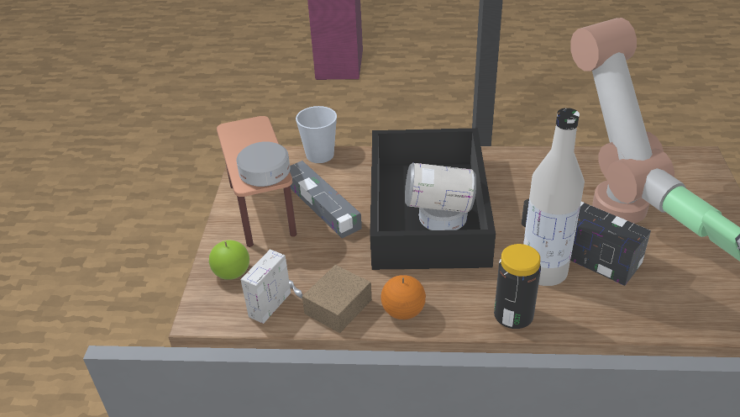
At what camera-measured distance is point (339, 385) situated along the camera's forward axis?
2.907ft

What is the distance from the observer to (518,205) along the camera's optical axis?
135.4 centimetres

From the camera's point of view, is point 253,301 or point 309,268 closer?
point 253,301

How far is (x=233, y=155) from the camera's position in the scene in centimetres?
128.3

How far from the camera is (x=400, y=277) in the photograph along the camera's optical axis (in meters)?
1.14

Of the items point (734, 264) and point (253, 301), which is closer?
point (253, 301)

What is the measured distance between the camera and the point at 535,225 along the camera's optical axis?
113.6cm

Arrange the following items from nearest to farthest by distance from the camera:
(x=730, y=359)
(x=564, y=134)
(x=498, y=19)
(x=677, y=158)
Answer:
(x=730, y=359)
(x=564, y=134)
(x=677, y=158)
(x=498, y=19)

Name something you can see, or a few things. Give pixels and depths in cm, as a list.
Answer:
- can [440, 187]: 123.2 cm
- bottle [556, 202]: 108.8 cm
- box [337, 298]: 113.8 cm

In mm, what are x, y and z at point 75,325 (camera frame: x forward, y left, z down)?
(2444, 964, 383)

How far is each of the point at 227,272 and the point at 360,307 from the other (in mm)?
224

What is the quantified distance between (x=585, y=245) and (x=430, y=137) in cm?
37.3

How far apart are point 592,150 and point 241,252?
28.48 inches

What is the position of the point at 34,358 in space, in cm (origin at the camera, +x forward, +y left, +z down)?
(234.5, 105.2, 47.1)

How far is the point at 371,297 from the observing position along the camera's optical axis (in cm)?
118.4

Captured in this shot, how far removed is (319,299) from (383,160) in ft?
1.33

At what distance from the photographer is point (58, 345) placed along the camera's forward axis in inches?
93.72

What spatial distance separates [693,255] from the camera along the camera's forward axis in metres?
1.24
